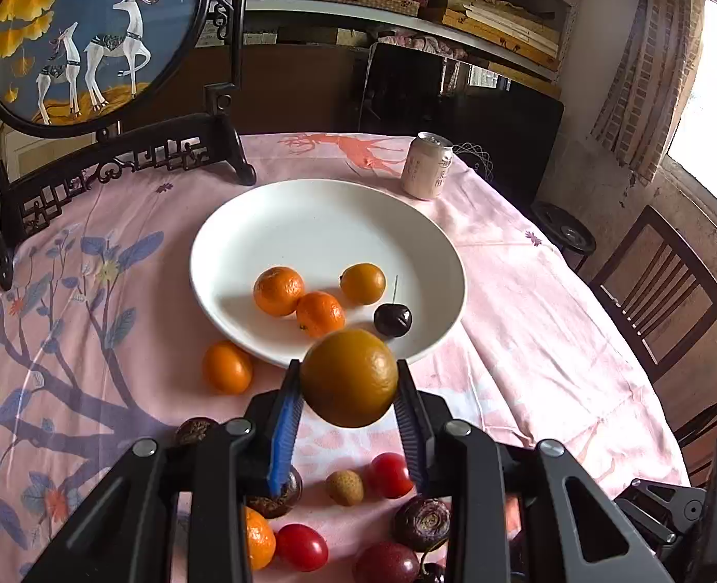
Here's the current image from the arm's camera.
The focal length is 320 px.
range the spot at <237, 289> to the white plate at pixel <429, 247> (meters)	0.201
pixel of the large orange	<349, 377>
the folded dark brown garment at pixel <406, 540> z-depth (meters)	folded dark brown garment not found
